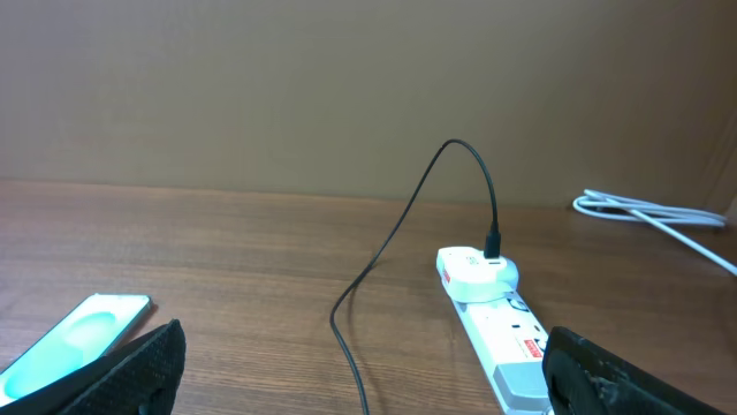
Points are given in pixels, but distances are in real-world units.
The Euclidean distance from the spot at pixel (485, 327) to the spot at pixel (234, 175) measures 19.6 inches.
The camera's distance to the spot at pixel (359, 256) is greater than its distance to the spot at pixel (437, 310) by 3.6 inches.
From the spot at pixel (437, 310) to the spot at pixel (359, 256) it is 5.1 inches.
